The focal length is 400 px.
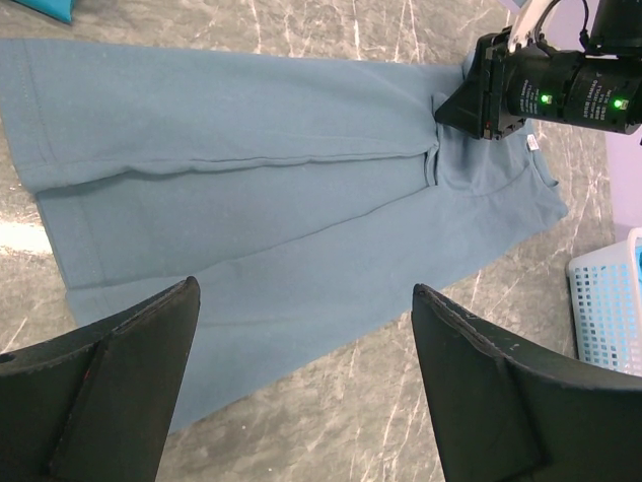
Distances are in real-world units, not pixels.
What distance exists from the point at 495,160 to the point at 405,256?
0.770ft

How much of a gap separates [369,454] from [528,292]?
34.1 centimetres

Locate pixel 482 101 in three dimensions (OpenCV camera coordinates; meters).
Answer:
(0.164, -0.141, 0.402)

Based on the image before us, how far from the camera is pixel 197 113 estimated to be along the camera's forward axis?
329mm

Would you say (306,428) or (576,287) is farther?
(576,287)

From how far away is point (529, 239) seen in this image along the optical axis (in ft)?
1.930

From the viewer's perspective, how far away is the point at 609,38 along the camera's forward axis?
0.309 meters

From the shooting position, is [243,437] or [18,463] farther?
[243,437]

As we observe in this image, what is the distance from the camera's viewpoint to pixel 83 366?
0.253 ft

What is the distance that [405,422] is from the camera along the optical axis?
16.13 inches

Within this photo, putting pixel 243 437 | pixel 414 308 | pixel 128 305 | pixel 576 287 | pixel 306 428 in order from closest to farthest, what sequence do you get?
pixel 414 308, pixel 128 305, pixel 243 437, pixel 306 428, pixel 576 287

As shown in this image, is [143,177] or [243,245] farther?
[243,245]

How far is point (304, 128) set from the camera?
1.269 ft

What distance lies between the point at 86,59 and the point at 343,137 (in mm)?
231

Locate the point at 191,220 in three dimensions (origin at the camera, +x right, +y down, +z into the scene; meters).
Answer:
(-0.103, -0.016, 0.314)

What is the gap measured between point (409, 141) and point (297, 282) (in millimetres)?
222

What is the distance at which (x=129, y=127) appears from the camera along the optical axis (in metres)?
0.298

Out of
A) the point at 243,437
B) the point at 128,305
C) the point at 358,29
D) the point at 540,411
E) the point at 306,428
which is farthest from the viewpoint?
the point at 358,29

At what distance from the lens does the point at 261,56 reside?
370mm

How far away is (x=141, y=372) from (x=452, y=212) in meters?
0.447

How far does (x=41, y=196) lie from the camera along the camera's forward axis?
0.262m

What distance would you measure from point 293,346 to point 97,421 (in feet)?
0.900

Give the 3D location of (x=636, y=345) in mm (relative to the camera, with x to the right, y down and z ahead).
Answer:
(423, 140, 527)
